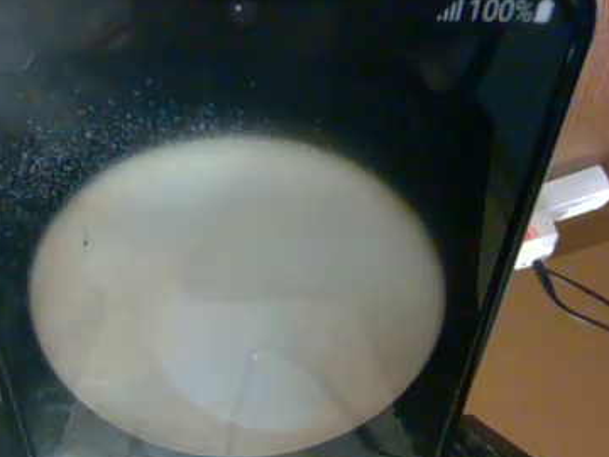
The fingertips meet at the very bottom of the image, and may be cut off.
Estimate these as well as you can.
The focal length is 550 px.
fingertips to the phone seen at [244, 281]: 1 mm right, 35 mm up, 6 mm back
